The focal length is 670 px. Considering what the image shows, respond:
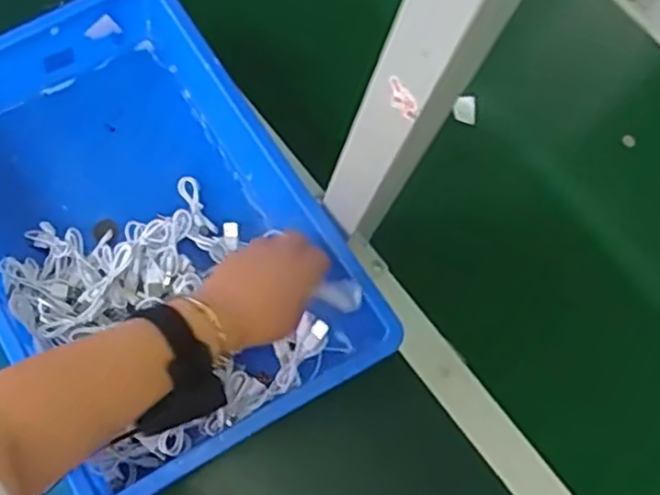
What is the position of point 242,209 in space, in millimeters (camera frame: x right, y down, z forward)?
(-91, -36, 663)

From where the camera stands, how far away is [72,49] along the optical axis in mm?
661

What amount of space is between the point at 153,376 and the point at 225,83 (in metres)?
0.332

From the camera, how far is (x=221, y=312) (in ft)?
1.582

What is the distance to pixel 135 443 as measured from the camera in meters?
0.540

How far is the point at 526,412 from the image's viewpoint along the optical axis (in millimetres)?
848

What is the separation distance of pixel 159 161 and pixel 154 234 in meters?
0.119

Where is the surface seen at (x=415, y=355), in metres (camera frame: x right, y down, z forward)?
(0.071, 0.101, 0.638)

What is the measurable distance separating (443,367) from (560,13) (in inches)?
15.36

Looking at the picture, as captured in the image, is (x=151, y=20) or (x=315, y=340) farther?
(x=151, y=20)

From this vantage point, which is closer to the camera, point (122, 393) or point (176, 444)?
point (122, 393)

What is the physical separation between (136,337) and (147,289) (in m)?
0.190

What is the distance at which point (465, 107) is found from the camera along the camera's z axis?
2.465 ft

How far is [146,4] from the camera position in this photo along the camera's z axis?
0.687 m

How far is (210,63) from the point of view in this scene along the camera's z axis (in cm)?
64.7

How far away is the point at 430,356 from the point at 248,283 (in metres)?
0.218

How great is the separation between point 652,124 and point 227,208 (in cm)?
45.1

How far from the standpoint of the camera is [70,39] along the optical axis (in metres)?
0.652

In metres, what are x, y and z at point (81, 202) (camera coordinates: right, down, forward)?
(-0.253, -0.046, 0.649)

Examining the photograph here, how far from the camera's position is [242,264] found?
52.0 centimetres

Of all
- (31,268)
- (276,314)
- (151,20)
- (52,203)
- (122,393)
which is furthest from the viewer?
(151,20)

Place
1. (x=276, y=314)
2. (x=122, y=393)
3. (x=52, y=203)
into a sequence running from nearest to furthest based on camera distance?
(x=122, y=393)
(x=276, y=314)
(x=52, y=203)

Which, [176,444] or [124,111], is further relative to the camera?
[124,111]
